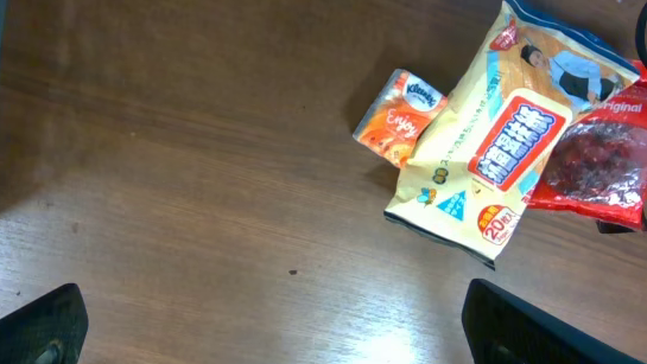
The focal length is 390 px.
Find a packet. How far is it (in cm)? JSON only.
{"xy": [546, 71], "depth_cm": 31.4}
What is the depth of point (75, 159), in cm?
35.4
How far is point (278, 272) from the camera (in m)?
0.39
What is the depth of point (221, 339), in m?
0.40
